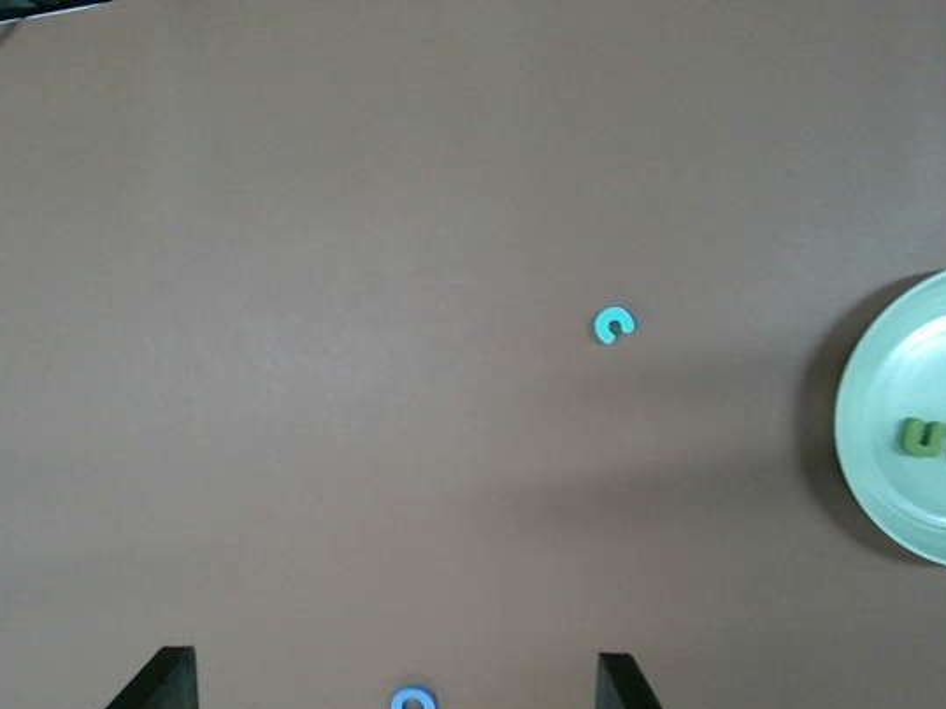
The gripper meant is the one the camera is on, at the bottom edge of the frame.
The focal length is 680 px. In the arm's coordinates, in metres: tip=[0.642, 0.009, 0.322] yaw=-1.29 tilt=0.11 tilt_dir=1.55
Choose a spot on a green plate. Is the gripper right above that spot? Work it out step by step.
Green plate: at (917, 395)
Where the gripper would land: (473, 489)
Gap right in the picture ≈ 0.295 m
Gap up in the picture ≈ 0.062 m
Picture right, in the arm's axes = (cos(yaw), sin(yaw)) = (cos(-1.29), sin(-1.29)) = (0.277, -0.961)
Picture up, in the arm's axes = (-sin(yaw), cos(yaw)) = (0.961, 0.277)
Move = gap right × picture right + gap up × picture up = 0.295 × (0.277, -0.961) + 0.062 × (0.961, 0.277) = (0.141, -0.266) m
Goal = tip + move = (0.642, 0.009) + (0.141, -0.266) = (0.783, -0.257) m
Length of the move = √(0.141² + (-0.266)²) = 0.301 m
Lined up (within 0.02 m)? 0.301 ≥ 0.02, so no
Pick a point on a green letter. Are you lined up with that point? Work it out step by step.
Green letter: at (920, 439)
Where the gripper would land: (473, 489)
Gap right in the picture ≈ 0.297 m
Gap up in the picture ≈ 0.033 m
Picture right, in the arm's axes = (cos(yaw), sin(yaw)) = (cos(-1.29), sin(-1.29)) = (0.277, -0.961)
Picture up, in the arm's axes = (-sin(yaw), cos(yaw)) = (0.961, 0.277)
Move = gap right × picture right + gap up × picture up = 0.297 × (0.277, -0.961) + 0.033 × (0.961, 0.277) = (0.114, -0.276) m
Goal = tip + move = (0.642, 0.009) + (0.114, -0.276) = (0.756, -0.267) m
Length of the move = √(0.114² + (-0.276)²) = 0.299 m
Lined up (within 0.02 m)? 0.299 ≥ 0.02, so no
